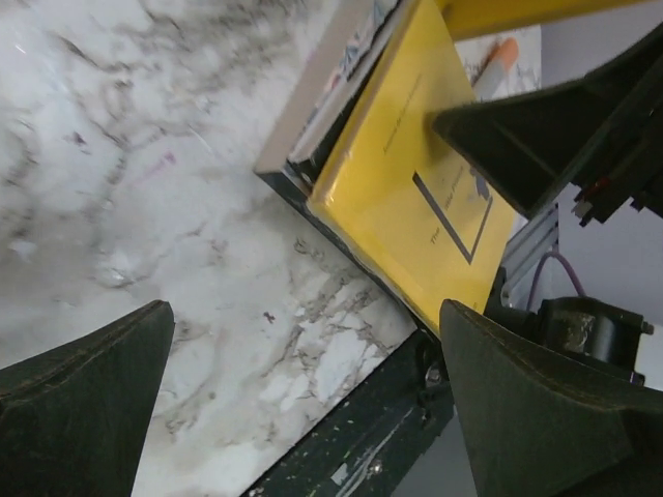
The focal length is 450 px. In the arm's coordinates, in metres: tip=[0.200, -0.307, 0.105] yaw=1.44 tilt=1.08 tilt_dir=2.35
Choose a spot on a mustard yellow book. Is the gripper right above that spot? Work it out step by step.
Mustard yellow book: at (414, 212)
Going straight down, the gripper lands at: (161, 281)
Error right in the picture ≈ 0.131 m
Error up in the picture ≈ 0.030 m
Picture right, in the arm's axes = (cos(yaw), sin(yaw)) = (cos(1.44), sin(1.44)) = (0.130, 0.991)
Picture up, in the arm's axes = (-sin(yaw), cos(yaw)) = (-0.991, 0.130)
Move = error right × picture right + error up × picture up = 0.131 × (0.130, 0.991) + 0.030 × (-0.991, 0.130) = (-0.013, 0.134) m
New position = tip + move = (0.200, -0.307) + (-0.013, 0.134) = (0.187, -0.173) m
Distance to move = √((-0.013)² + 0.134²) = 0.135 m
Lined up (within 0.02 m)? 0.135 ≥ 0.02, so no
